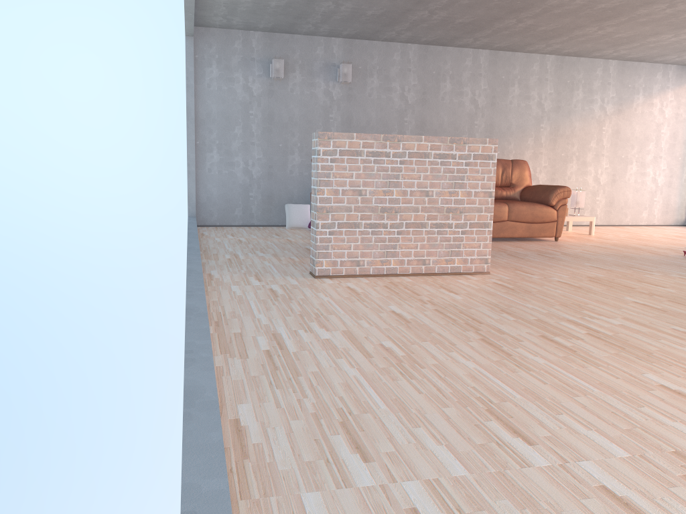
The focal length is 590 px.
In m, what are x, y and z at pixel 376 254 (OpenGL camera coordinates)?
(0.25, 0.02, -4.45)

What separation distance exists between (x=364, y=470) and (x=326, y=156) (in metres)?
2.94

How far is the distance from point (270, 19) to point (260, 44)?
721 mm

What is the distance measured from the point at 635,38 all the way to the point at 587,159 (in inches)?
79.0

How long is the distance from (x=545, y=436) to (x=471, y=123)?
278 inches

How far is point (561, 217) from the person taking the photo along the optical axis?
6976 millimetres

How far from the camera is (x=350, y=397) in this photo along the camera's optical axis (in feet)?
7.00

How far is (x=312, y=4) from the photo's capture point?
615 centimetres

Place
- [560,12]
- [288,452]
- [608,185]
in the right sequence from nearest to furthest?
1. [288,452]
2. [560,12]
3. [608,185]

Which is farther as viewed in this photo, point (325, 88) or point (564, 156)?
point (564, 156)

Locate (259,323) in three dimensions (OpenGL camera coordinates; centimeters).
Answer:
(-43, -35, -309)

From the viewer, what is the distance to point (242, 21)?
695 cm

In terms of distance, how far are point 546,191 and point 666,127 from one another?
11.8 ft

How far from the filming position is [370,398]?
213 centimetres

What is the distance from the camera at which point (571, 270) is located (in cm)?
501

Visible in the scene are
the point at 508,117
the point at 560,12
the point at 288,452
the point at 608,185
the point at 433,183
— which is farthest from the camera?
the point at 608,185

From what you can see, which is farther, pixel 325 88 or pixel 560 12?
pixel 325 88

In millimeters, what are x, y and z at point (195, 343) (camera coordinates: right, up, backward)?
(-561, -329, -2268)

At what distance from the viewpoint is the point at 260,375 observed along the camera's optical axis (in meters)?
2.33

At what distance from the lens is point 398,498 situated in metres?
1.49

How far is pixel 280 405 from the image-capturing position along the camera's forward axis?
6.72 ft

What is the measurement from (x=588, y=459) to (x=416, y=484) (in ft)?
1.77

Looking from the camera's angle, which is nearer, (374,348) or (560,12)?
(374,348)
